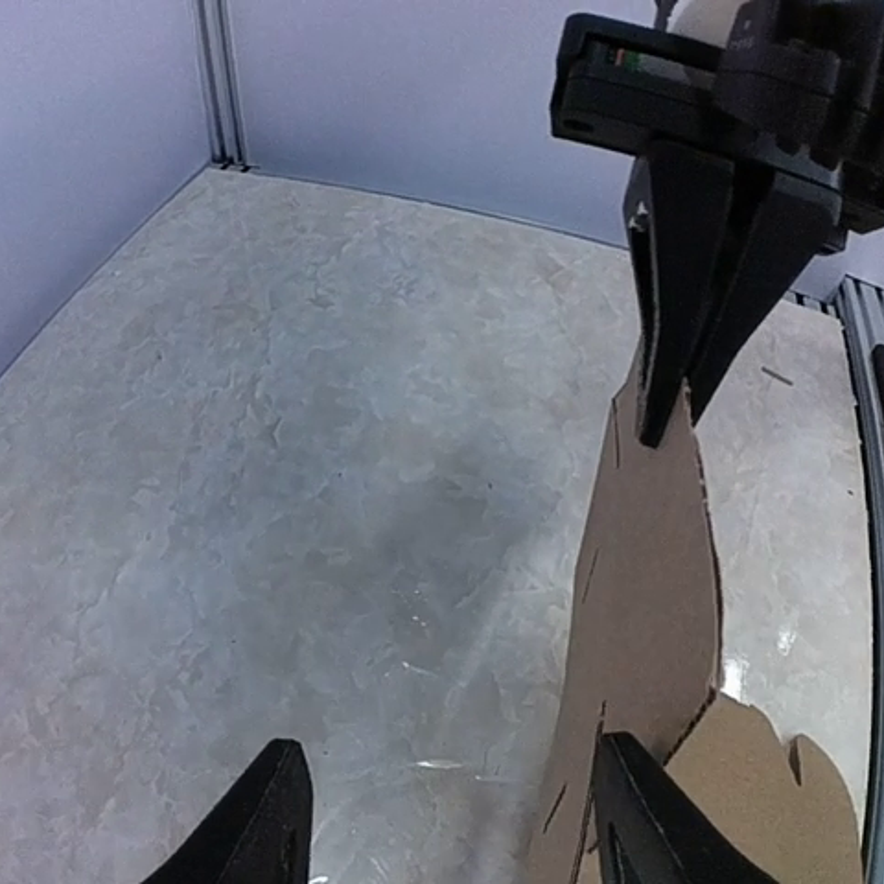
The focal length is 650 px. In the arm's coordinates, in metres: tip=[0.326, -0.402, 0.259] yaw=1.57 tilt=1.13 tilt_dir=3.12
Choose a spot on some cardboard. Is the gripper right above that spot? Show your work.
Cardboard: pixel (647, 606)
Where the gripper would land: (431, 848)
Gap right in the picture ≈ 0.053 m
Gap up in the picture ≈ 0.045 m
Picture right, in the arm's axes = (cos(yaw), sin(yaw)) = (cos(1.57), sin(1.57)) = (0.001, 1.000)
Picture up, in the arm's axes = (-sin(yaw), cos(yaw)) = (-1.000, 0.001)
Move = gap right · picture right + gap up · picture up = 0.053 · (0.001, 1.000) + 0.045 · (-1.000, 0.001) = (-0.045, 0.053) m
Target = tip + move = (0.326, -0.402) + (-0.045, 0.053) = (0.281, -0.349) m
Distance to move = √((-0.045)² + 0.053²) = 0.070 m
Lined up (within 0.02 m)? 0.070 ≥ 0.02, so no
